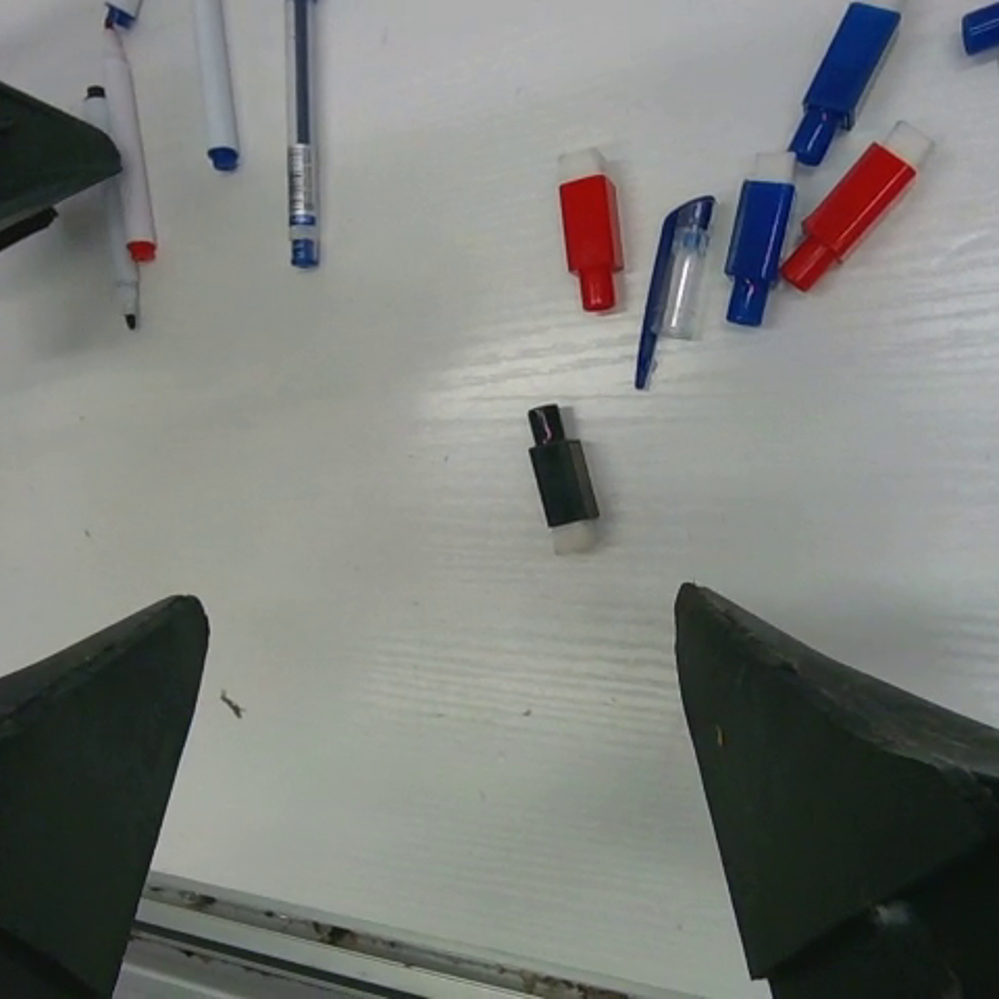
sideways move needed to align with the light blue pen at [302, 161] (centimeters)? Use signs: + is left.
5
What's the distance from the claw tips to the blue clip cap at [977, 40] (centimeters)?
17
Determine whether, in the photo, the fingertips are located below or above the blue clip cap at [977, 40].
below
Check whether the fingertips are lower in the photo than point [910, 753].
no
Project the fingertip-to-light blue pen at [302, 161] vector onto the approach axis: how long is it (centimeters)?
17
